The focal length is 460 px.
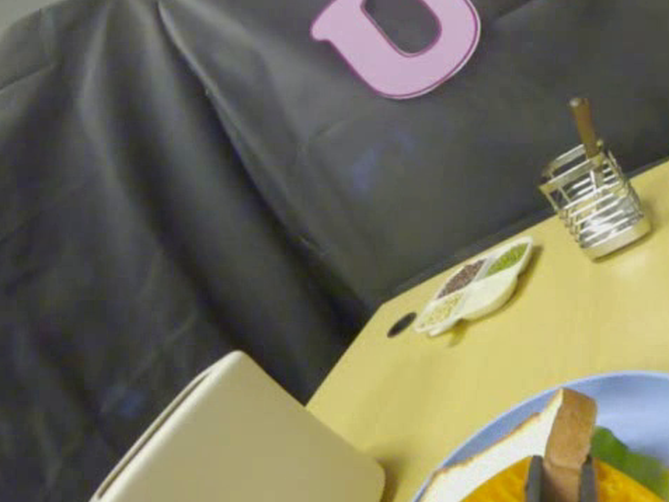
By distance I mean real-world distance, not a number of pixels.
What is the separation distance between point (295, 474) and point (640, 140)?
70.2cm

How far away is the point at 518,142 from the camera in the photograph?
2.352 feet

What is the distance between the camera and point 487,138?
0.747 m

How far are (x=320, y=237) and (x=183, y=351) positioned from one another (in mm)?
413

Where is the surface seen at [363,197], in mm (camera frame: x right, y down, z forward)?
(56, -124, 942)

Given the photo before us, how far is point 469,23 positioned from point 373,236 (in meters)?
0.513

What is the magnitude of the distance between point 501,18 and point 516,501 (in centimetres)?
77.2

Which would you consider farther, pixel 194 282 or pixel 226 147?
pixel 226 147

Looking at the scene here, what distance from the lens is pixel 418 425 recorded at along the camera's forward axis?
0.379 m

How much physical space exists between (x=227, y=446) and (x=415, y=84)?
729 millimetres

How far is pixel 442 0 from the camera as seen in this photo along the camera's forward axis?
68.4 centimetres

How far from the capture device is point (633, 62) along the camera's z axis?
545 mm

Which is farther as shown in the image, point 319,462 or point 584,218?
point 584,218

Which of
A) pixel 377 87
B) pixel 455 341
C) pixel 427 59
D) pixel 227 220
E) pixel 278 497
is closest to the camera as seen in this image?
pixel 278 497

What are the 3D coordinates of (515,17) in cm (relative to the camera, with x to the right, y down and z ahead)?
(24.0, -44.3, 62.5)

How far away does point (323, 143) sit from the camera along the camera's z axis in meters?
0.942

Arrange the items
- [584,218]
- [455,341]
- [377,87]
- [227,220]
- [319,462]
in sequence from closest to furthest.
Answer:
[319,462]
[584,218]
[455,341]
[377,87]
[227,220]

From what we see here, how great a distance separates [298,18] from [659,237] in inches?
33.72

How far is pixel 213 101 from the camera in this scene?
1.048 metres

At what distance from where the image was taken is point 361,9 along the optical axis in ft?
2.560

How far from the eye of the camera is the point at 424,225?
2.933 ft

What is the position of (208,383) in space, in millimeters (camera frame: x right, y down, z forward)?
(-91, 91, 285)

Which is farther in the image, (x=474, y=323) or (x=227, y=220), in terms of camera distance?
(x=227, y=220)
